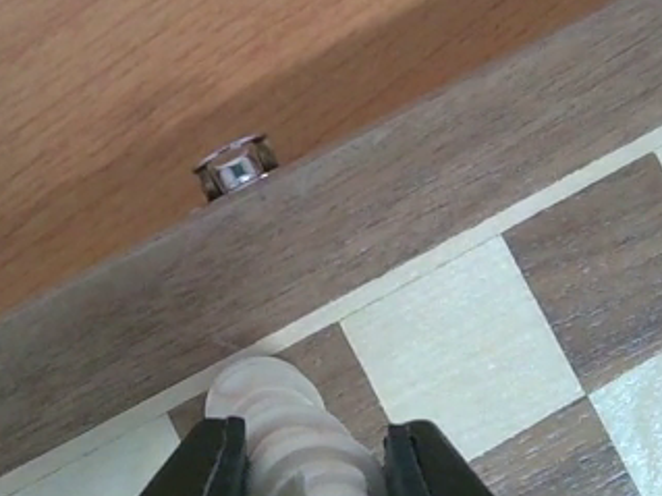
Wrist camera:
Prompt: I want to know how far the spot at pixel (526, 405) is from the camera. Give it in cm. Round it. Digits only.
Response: 14

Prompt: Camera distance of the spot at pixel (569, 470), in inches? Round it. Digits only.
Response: 5

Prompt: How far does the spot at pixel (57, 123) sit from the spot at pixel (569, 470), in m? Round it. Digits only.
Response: 0.11

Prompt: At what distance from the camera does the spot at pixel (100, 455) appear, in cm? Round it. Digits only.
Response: 13

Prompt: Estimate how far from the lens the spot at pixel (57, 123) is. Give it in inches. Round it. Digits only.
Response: 6

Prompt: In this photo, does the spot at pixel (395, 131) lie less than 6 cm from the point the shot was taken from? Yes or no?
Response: no

